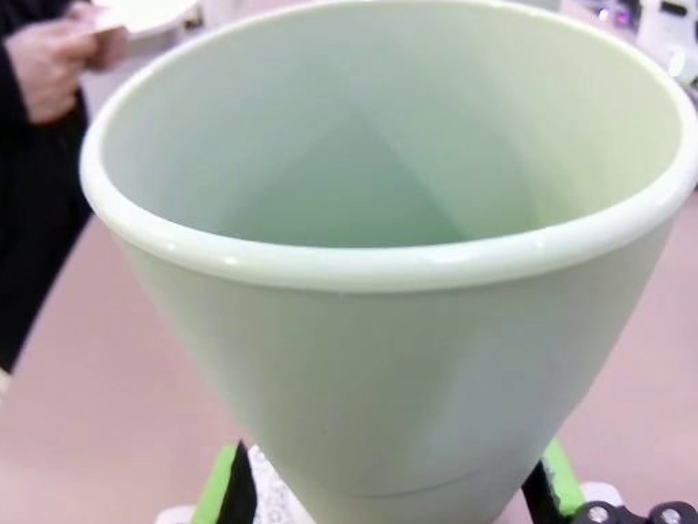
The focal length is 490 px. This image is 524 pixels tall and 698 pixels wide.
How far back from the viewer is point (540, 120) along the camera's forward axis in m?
0.09

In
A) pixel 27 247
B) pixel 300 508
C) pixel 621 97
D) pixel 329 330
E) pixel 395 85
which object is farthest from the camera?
pixel 27 247

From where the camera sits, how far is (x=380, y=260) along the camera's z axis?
4.1 centimetres

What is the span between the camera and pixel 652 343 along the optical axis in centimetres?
21.8

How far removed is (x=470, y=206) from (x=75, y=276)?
243 millimetres

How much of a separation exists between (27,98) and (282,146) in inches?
15.94

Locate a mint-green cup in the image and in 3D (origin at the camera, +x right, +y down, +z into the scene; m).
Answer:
(392, 259), at (0.004, 0.000, 0.041)

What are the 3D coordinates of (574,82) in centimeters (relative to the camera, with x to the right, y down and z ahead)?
(4.3, -3.4, 8.3)

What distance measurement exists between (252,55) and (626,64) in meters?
0.07

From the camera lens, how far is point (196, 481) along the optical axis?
0.17 meters

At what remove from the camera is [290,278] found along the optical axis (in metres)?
0.04

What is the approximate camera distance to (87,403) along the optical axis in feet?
0.65

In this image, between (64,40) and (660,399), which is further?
(64,40)

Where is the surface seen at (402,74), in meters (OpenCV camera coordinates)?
(0.012, -0.042, 0.104)

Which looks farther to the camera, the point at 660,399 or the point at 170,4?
the point at 170,4

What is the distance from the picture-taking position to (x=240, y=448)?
0.12 metres

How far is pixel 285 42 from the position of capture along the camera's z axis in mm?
96

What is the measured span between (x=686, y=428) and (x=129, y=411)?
9.91 inches

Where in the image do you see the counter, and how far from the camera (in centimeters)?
(104, 395), 20.1 centimeters
